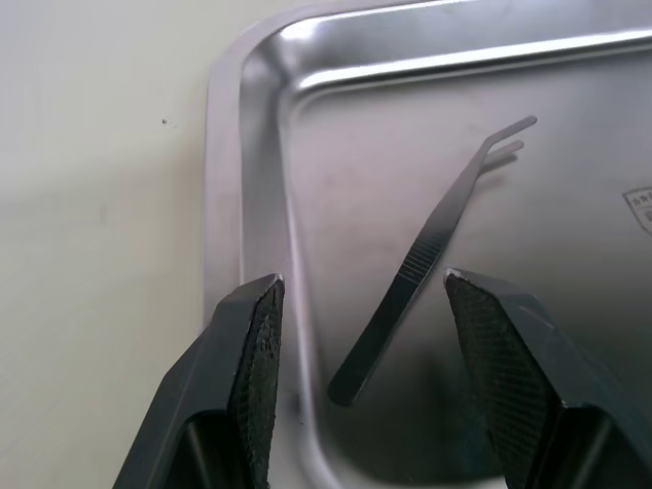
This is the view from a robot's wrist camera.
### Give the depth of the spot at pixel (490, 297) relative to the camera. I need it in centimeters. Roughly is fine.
The spot at pixel (490, 297) has a depth from the camera of 8 cm.

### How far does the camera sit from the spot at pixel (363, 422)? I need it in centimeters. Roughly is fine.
The depth of the spot at pixel (363, 422) is 10 cm.

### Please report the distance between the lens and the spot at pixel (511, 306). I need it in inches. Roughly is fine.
From where the picture was taken, the spot at pixel (511, 306) is about 3 in away.

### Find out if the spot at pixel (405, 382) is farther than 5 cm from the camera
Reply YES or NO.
YES

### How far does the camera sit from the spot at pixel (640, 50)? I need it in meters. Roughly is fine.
From the lens, the spot at pixel (640, 50) is about 0.17 m away.

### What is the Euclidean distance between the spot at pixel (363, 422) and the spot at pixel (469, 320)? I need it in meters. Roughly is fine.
As the crow flies, the spot at pixel (363, 422) to the spot at pixel (469, 320) is 0.04 m.

